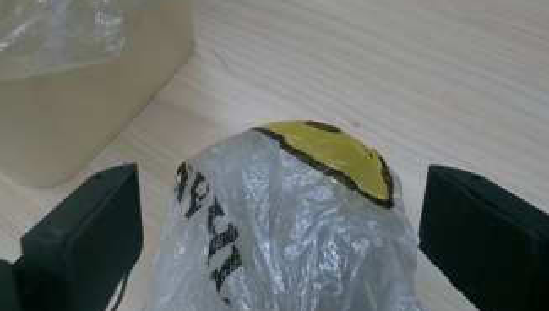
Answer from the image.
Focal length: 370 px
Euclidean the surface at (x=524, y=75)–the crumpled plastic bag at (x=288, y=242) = 20.4 cm
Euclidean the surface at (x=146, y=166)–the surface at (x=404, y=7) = 20.3 cm
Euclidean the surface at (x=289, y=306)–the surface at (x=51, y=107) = 12.8 cm
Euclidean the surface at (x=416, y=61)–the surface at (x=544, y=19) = 9.9 cm
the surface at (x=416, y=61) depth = 23.6 cm
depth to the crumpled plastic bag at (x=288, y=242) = 11.3 cm
